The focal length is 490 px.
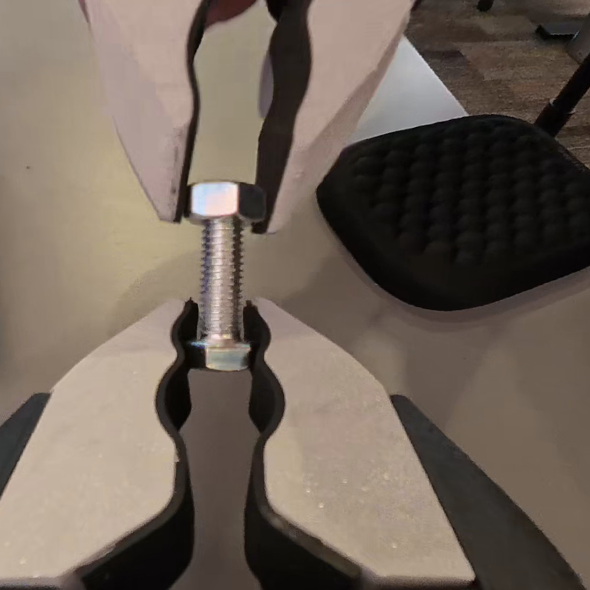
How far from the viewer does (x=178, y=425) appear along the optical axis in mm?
104

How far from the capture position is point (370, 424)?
0.087 meters

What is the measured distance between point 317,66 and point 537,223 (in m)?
0.238

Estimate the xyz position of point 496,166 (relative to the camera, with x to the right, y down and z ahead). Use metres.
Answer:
(0.121, -0.076, 0.335)

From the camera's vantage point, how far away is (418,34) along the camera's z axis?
214.4cm

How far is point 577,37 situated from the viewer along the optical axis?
2240 mm

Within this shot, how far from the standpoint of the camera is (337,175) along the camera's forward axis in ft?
0.982

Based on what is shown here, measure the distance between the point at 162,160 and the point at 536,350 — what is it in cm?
23.6

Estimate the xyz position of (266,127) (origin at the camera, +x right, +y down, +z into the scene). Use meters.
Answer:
(-0.007, -0.036, 0.114)

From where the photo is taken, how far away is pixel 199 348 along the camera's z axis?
0.105 meters

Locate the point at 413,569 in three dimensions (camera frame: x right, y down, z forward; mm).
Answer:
(15, 36, 63)

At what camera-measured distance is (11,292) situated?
0.219m

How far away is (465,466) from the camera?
0.264 ft

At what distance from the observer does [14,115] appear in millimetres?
295
